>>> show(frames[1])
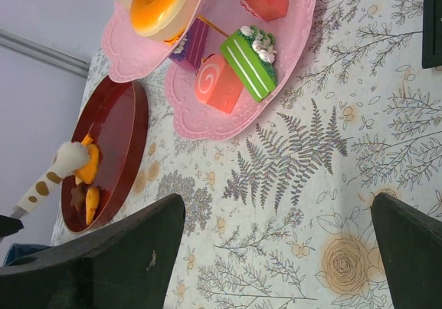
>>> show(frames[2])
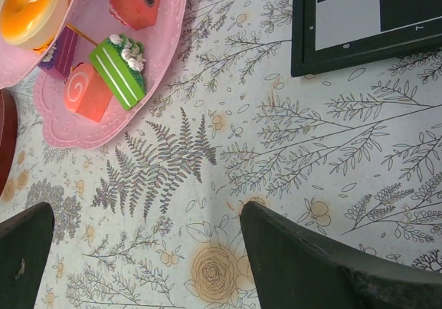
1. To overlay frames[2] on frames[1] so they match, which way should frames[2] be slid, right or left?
right
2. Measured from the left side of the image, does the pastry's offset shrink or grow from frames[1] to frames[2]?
shrink
